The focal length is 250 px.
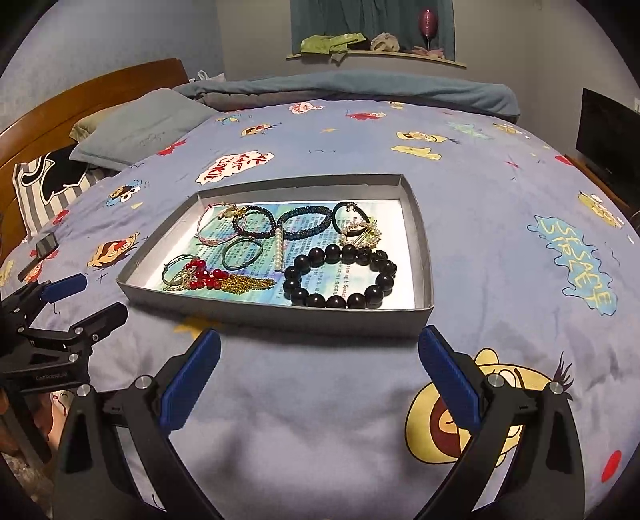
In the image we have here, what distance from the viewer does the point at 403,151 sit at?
0.42 m

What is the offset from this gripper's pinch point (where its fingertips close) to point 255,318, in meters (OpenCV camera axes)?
(-0.045, 0.003, 0.041)

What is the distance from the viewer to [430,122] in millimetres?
610

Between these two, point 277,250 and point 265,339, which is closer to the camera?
point 265,339

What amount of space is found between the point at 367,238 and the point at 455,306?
4.29 inches

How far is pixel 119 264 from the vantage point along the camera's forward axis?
264 millimetres

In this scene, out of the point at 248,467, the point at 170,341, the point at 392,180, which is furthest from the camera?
the point at 392,180

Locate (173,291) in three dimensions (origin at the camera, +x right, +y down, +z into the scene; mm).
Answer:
(-147, 29, 220)

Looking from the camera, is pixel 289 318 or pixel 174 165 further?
pixel 174 165

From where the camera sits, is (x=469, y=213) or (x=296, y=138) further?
(x=296, y=138)

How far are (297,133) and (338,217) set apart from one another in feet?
1.44

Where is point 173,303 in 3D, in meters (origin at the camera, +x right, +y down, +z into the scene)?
(-0.123, 0.035, 0.184)

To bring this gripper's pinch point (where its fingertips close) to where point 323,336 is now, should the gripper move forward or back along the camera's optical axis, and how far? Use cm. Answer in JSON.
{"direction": "forward", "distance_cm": 4.1}

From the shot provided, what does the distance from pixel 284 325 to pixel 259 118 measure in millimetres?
886

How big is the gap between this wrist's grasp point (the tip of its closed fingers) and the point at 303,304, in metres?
0.05

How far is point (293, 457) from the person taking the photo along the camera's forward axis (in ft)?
0.42

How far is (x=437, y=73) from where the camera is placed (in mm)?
1480

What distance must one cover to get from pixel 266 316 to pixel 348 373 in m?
0.07

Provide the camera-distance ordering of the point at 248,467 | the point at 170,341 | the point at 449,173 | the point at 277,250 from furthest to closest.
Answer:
the point at 449,173 > the point at 277,250 > the point at 170,341 > the point at 248,467

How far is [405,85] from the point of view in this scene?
2.846 ft

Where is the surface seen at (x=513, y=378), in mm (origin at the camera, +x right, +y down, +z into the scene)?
(145, 85, 122)

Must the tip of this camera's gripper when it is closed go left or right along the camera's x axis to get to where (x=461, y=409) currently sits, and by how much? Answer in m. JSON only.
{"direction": "right", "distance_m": 0.049}

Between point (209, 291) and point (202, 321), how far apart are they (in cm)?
3.3

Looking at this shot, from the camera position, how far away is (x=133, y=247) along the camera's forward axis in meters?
0.29

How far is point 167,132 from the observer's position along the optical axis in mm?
742

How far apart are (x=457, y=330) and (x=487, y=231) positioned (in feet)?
0.48

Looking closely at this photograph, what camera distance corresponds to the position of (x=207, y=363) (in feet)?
0.30
